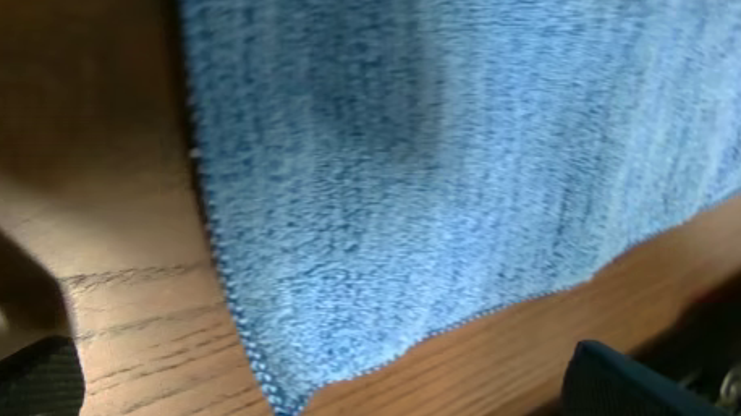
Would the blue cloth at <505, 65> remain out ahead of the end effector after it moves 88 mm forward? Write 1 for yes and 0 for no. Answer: 0
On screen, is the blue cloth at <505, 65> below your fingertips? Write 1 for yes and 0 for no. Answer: 0
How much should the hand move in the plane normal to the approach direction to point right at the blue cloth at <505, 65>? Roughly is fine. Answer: right 0.05 m, up 0.04 m
